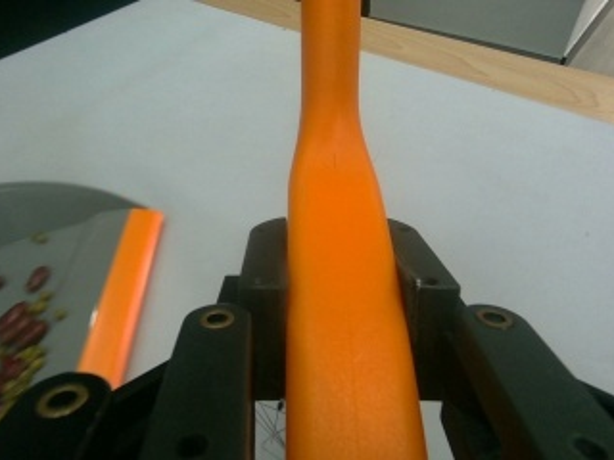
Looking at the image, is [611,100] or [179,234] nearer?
[179,234]

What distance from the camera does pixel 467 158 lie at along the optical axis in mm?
250

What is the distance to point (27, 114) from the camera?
0.314 m

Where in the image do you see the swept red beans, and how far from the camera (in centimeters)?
(6,332), 18.8 centimeters

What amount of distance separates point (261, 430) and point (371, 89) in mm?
244

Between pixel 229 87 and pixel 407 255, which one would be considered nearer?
pixel 407 255

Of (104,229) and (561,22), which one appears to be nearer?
(104,229)

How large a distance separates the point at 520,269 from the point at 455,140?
9.9 centimetres

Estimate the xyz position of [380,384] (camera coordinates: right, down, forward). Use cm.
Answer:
(1.2, 2.6, 7.0)

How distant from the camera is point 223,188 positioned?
0.244m

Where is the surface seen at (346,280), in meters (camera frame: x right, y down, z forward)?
(0.008, 0.010, 0.083)

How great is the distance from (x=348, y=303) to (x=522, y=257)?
15.2 centimetres

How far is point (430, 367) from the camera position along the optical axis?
0.079 meters

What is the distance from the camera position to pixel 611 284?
0.612ft

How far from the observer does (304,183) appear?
102mm

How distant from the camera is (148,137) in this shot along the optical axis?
11.18 inches

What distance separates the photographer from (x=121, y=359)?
0.173 metres

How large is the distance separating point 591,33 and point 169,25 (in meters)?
1.945
